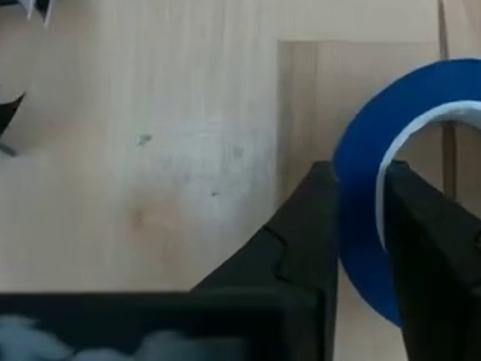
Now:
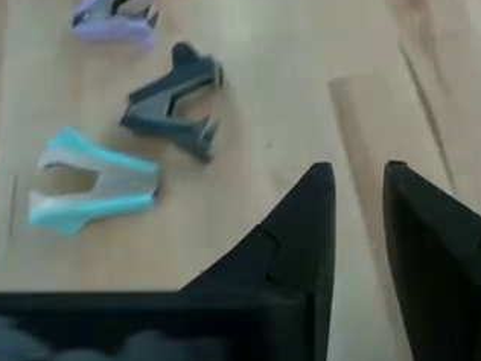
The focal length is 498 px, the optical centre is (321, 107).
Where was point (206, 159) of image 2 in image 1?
[5, 149]
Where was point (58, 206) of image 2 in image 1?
out of view
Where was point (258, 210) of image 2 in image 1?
[88, 271]
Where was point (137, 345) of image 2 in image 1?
on the gripper
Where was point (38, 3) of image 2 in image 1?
out of view
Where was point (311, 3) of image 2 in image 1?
out of view
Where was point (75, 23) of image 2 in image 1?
out of view
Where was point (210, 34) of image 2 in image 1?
out of view
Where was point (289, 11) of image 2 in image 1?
out of view
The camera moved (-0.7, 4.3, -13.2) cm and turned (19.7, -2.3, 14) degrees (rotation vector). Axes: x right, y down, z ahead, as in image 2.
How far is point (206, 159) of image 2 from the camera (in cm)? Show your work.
Same point in image 1: (5, 149)
Lens distortion: small
Corrected for the turn = (5, 149) rotated by (-19.7, 2.3, -14) degrees = (39, 413)
Parallax in y = 413 − 159 = 254 px
Pixels from centre = 413 − 107 = 306 px
Depth = (focal length × move down − pixels from centre × move ahead) / parallax = (498 × 4.3 − 306 × (-13.2)) / 254 = (2141.4 − (-4039.2)) / 254 = 6180.6 / 254 = 24.3 cm
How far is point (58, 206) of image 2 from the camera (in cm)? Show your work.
Same point in image 1: out of view, so can't triangulate
Depth by eye ≈ 22.2 cm
